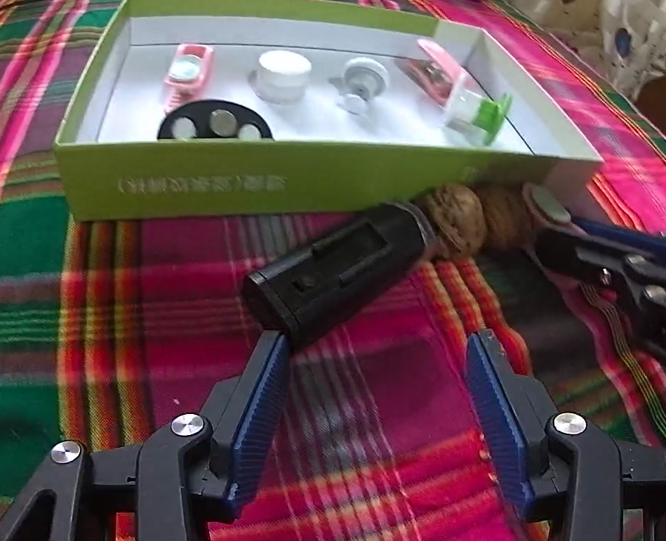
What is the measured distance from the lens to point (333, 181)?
0.510ft

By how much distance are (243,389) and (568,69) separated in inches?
17.76

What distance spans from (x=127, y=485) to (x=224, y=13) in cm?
24.3

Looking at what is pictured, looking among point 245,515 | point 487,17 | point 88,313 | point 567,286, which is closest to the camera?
point 245,515

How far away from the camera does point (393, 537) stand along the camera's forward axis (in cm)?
10.4

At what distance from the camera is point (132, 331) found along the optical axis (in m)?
0.13

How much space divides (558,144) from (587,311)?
0.10m

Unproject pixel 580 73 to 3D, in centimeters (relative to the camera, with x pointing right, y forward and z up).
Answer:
(26.2, 37.3, 20.9)

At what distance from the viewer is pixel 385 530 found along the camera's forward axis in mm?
105

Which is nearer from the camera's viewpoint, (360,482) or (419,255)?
(360,482)

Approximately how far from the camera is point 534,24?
45.4cm

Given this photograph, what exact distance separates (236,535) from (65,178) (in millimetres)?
121

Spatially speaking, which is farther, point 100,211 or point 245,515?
point 100,211

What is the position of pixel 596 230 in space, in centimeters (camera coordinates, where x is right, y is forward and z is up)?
(11.5, 16.4, 1.6)

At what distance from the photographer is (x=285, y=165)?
143 millimetres

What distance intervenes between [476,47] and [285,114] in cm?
16.3

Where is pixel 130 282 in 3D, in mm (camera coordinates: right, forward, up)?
(-69, 136, -5)

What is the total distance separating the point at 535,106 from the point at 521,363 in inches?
6.43

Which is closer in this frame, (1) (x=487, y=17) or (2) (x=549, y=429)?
(2) (x=549, y=429)

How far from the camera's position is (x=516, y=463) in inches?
2.78

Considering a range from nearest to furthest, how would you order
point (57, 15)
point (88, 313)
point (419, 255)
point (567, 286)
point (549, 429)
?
1. point (549, 429)
2. point (88, 313)
3. point (419, 255)
4. point (567, 286)
5. point (57, 15)

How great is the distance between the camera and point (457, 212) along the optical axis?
15.7 centimetres

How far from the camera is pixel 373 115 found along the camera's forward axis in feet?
0.72
